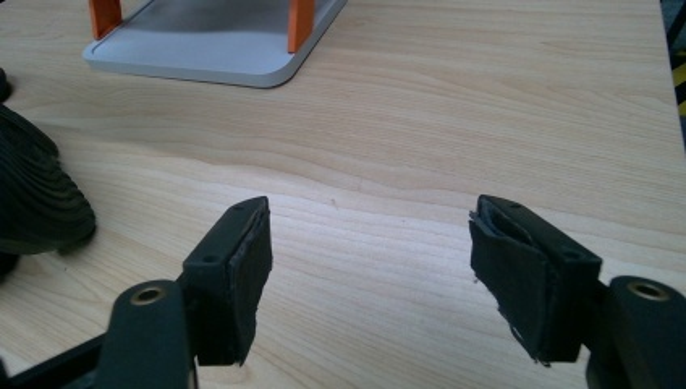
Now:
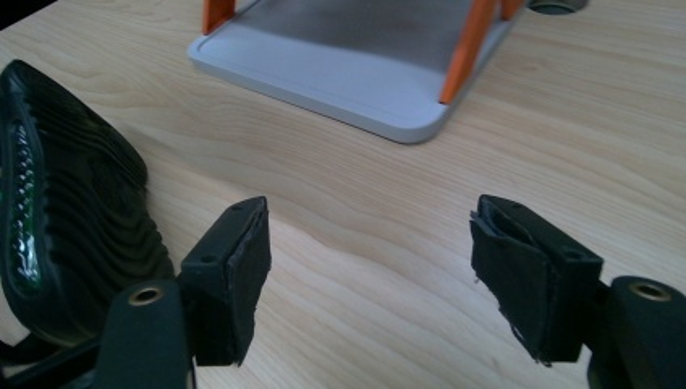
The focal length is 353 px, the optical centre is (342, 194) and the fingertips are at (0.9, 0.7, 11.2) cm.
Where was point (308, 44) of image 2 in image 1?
[188, 34]
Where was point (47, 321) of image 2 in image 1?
out of view
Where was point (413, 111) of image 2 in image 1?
[268, 61]
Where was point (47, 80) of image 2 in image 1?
out of view
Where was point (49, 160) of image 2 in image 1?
out of view
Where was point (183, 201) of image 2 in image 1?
[94, 162]
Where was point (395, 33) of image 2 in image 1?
[255, 14]
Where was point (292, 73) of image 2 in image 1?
[175, 56]
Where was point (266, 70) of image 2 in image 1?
[154, 57]
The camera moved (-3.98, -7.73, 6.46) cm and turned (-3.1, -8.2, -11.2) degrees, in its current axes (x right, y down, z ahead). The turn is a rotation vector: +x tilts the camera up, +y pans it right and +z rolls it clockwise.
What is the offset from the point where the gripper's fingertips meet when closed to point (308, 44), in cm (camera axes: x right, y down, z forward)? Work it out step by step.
Same point in image 1: (188, 34)
Lens distortion: small
Without the rotation = (188, 34) rotated by (3.1, 8.2, 11.2) degrees = (276, -4)
Parallax in y = -4 - 44 = -48 px
Pixels from centre = -4 - 194 = -198 px
Depth = (focal length · move down - pixels from centre · move ahead) / parallax = (353 · (-7.73) - (-198) · 6.46) / (-48) = (-2728.69 - (-1279.08)) / (-48) = -1449.61 / (-48) = 30.2 cm
Right of the camera = (x - centre x) · depth / focal length = (308 - 342) · 30.2 / 353 = -2.9 cm
Down from the camera = (y - centre y) · depth / focal length = (44 - 194) · 30.2 / 353 = -12.8 cm
From the fingertips = (right, down, depth) - fingertips = (-2.9, -12.8, 30.2) - (0.9, 0.7, 11.2) = (-3.8, -13.5, 19.0) cm
Between the fingers? no
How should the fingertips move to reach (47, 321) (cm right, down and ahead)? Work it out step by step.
Same point in image 1: out of view, so can't triangulate
Estimated depth ≈ 13.0 cm
Right of the camera = (x - centre x) · depth / focal length = (47 - 342) · 13.0 / 353 = -10.9 cm
Down from the camera = (y - centre y) · depth / focal length = (321 - 194) · 13.0 / 353 = 4.7 cm
From the fingertips = (right, down, depth) - fingertips = (-10.9, 4.7, 13.0) - (0.9, 0.7, 11.2) = (-11.8, 4.0, 1.8) cm
Between the fingers? no
